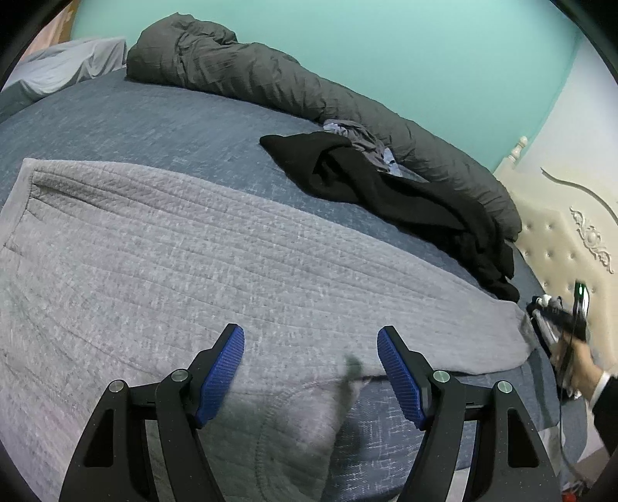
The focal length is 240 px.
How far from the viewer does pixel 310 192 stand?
0.32 meters

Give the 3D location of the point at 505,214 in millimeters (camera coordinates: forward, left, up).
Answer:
(787, -875, 219)

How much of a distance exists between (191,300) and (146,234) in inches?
2.78

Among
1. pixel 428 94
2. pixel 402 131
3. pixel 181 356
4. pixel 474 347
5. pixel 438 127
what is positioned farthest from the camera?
pixel 438 127

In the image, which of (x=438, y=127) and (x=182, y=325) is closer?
(x=182, y=325)

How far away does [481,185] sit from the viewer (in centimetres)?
74.4

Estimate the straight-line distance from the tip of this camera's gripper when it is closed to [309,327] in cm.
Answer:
3.7

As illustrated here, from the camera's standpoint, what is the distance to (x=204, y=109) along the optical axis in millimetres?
406

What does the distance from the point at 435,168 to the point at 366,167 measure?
51.0 cm

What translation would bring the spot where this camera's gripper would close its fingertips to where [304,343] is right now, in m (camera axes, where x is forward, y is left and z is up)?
(0.021, 0.004, -0.019)

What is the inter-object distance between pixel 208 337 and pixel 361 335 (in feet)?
0.38

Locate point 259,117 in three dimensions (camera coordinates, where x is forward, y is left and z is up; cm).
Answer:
(47.8, 12.0, 34.3)

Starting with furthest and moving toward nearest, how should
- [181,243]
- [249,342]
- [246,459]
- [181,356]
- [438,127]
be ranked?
[438,127]
[181,243]
[249,342]
[181,356]
[246,459]

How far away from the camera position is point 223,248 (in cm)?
17.9

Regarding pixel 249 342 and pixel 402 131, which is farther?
pixel 402 131

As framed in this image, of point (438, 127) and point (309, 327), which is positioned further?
point (438, 127)

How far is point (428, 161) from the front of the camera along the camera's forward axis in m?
0.69

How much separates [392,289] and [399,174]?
0.53m

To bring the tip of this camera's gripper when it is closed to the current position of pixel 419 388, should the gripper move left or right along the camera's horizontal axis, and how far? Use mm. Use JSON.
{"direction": "right", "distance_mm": 37}

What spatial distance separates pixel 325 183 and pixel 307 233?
0.14 m

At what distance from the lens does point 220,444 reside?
8.6 cm

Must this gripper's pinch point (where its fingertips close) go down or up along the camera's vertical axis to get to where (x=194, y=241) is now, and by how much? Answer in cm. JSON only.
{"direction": "up", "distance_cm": 5.1}

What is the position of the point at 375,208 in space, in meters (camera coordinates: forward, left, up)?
(0.372, -0.106, 0.089)

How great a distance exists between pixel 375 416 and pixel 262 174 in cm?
30.5

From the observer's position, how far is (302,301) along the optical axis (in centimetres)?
18.4

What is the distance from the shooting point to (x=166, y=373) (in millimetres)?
99

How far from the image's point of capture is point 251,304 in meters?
0.16
